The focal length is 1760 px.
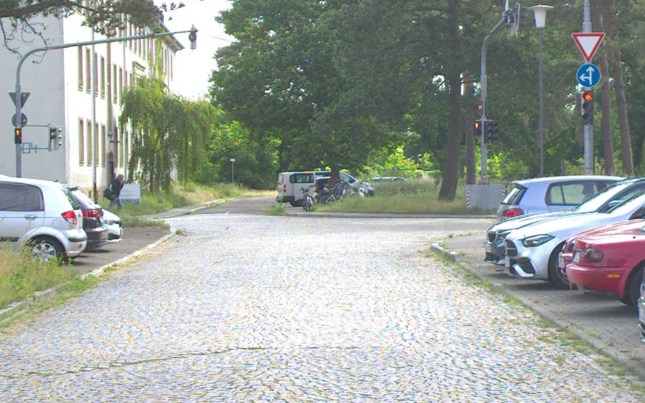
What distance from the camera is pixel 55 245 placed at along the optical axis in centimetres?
2788

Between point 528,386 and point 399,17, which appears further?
point 399,17

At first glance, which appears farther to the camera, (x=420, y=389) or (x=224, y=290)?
(x=224, y=290)

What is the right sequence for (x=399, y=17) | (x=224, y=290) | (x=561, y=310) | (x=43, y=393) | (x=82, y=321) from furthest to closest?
(x=399, y=17) → (x=224, y=290) → (x=561, y=310) → (x=82, y=321) → (x=43, y=393)

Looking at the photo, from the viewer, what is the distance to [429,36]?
72839 millimetres

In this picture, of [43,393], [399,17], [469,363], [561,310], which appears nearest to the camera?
[43,393]

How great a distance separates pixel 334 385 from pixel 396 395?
526mm

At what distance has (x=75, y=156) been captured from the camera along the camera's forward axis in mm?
76932

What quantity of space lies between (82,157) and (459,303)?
188 feet

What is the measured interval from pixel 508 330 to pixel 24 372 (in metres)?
5.41

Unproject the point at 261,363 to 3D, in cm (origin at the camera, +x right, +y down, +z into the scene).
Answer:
(-49, 128, 1392)

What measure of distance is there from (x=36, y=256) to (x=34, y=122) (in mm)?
42902

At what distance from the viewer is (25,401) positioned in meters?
12.1

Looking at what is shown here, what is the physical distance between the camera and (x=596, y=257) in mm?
19333

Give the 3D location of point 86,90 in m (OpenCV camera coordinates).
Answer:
(-10.44, -4.88, 78.07)

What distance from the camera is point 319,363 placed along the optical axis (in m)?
13.9

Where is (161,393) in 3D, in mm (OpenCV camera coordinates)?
(-1119, 1327, 12256)

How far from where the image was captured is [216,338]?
16.3 meters

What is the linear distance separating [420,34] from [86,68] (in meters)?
17.0

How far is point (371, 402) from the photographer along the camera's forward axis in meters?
11.7

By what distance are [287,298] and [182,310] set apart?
6.23ft

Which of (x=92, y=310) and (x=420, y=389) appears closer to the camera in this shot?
(x=420, y=389)

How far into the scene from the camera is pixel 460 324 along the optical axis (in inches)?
703
